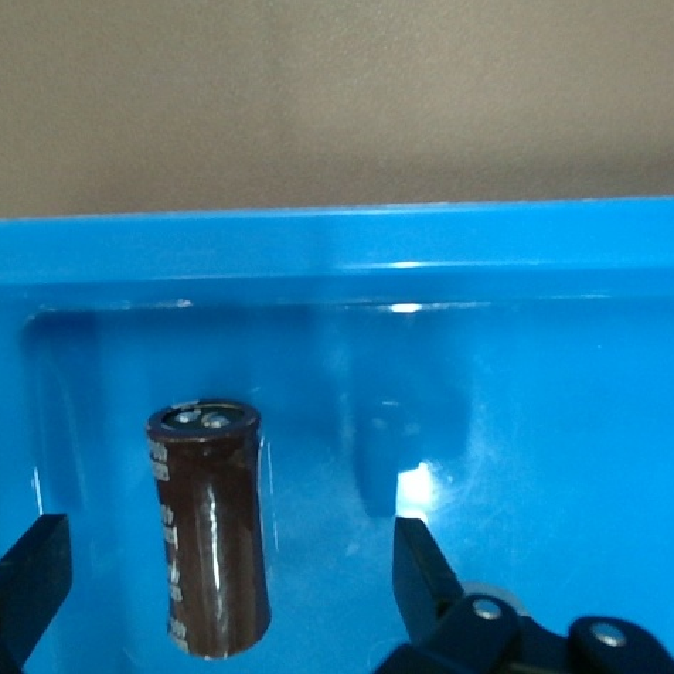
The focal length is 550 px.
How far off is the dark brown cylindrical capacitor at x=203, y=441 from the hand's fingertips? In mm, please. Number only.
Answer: 51
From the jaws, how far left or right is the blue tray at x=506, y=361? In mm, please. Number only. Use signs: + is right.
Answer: 76
